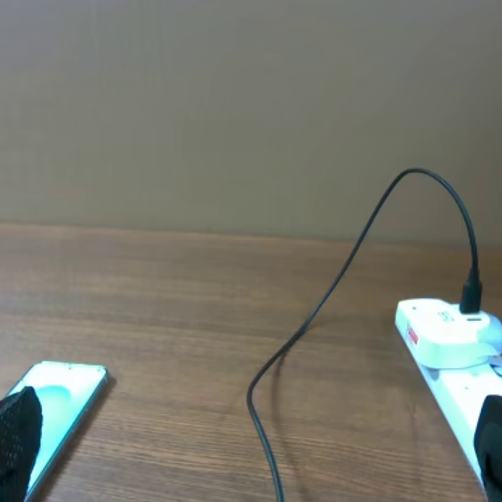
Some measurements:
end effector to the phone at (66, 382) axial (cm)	21
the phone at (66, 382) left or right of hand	left
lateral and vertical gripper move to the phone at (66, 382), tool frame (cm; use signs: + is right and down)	-16, 18
